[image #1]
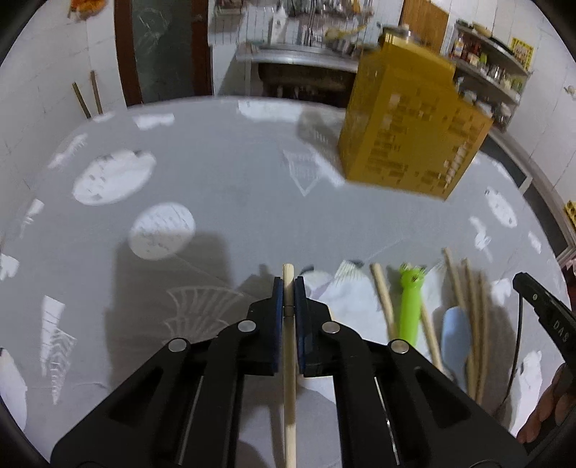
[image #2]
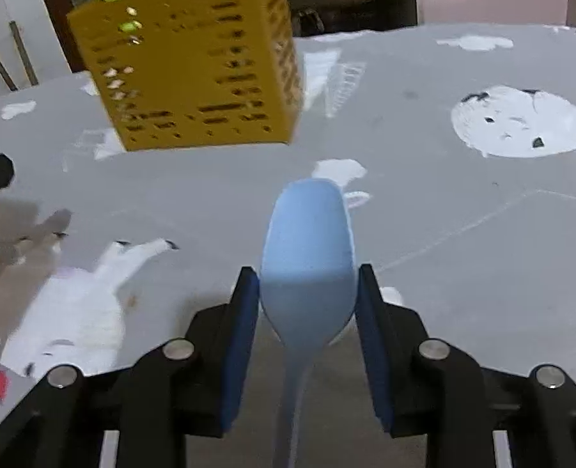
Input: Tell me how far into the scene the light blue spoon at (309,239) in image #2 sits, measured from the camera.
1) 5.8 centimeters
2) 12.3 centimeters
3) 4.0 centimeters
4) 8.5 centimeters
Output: 2
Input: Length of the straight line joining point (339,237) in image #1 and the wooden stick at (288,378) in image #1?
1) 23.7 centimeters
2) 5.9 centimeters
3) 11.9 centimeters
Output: 3
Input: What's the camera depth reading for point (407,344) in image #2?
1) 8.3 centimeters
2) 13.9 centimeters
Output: 1
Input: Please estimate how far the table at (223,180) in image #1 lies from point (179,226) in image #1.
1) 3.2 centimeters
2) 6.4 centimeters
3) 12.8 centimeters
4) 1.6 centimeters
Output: 2
